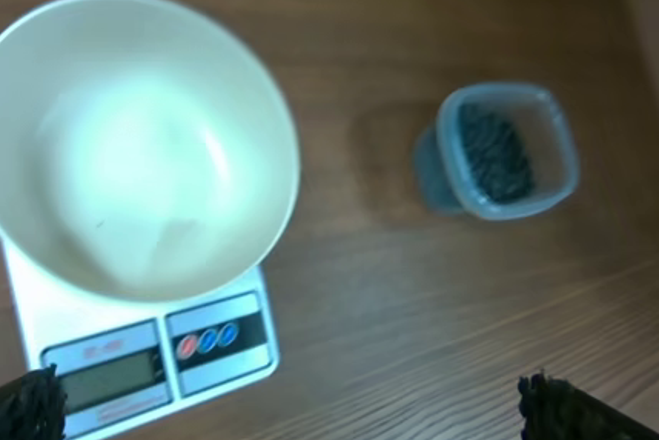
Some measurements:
With the gripper as reference, the flat white scale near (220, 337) sits to the left.
For the fingertips to be even with the tiny black beans, the arm must advance 358 mm.
The sideways correction needed to align the end effector with the shiny round white bowl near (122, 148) is 114 mm to the left.
Aligning the TCP with the tiny black beans requires a shift to the right.
